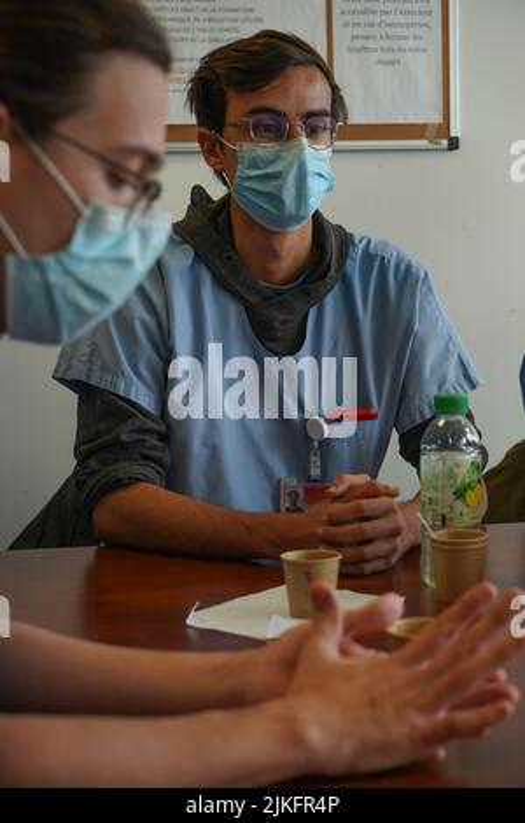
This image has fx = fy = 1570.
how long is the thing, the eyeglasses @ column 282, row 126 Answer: 0.14 metres
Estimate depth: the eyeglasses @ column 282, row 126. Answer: 1.95 metres
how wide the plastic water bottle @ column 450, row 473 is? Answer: 0.06 metres
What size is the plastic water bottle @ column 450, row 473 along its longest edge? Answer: 0.20 metres
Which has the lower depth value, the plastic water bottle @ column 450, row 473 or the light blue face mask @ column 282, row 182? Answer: the plastic water bottle
